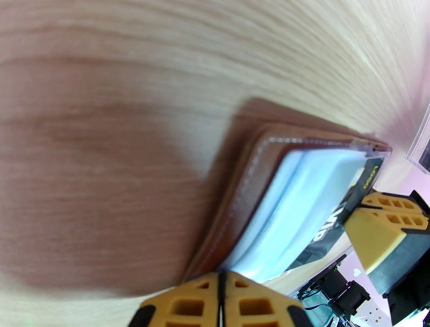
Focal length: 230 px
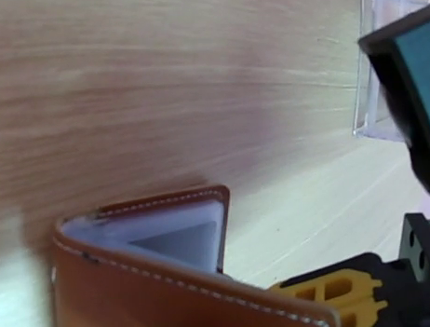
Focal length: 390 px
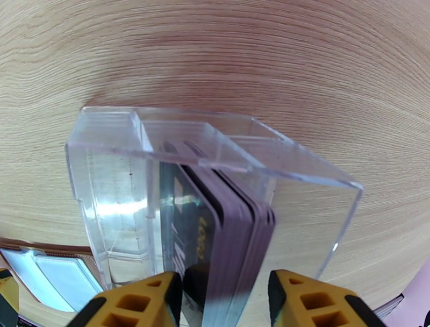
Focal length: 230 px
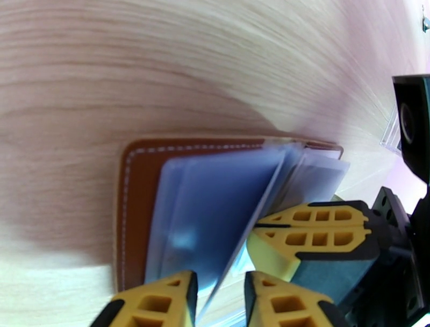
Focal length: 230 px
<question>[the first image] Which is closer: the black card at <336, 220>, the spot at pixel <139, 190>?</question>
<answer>the spot at pixel <139, 190></answer>
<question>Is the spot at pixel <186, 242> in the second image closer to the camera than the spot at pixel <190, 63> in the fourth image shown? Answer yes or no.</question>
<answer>no</answer>
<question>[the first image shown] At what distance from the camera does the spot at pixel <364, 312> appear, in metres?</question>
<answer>0.337 metres</answer>
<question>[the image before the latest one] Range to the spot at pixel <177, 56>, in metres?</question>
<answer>0.095 metres</answer>
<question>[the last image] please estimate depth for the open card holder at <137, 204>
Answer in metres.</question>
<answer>0.075 metres</answer>
